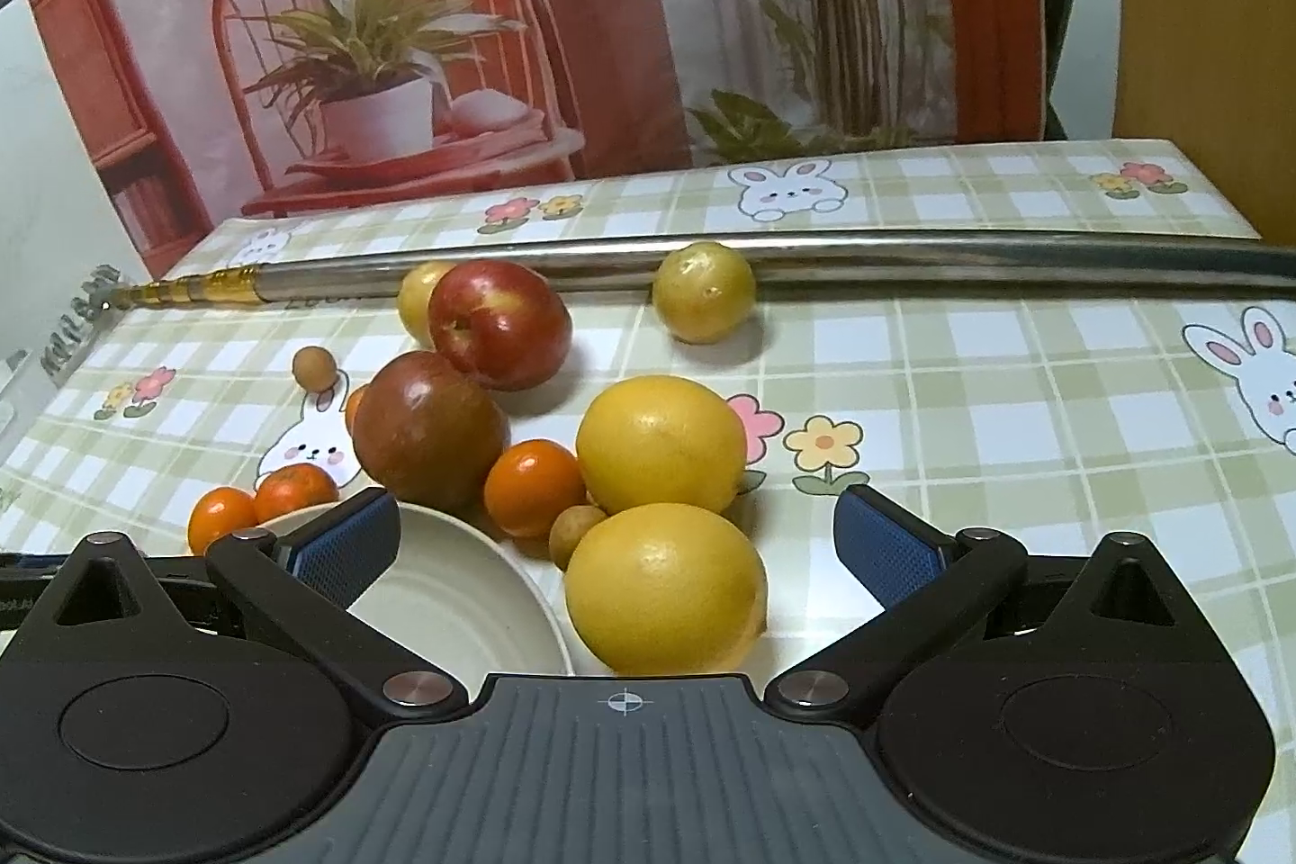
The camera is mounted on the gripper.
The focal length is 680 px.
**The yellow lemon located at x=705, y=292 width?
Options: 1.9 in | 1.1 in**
1.9 in

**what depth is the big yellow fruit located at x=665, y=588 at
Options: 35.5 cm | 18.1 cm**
18.1 cm

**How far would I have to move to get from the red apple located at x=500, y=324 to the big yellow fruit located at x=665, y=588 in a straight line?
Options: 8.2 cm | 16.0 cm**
16.0 cm

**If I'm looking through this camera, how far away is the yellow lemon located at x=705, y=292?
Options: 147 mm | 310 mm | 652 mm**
310 mm

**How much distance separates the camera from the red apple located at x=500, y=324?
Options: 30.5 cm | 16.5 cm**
30.5 cm

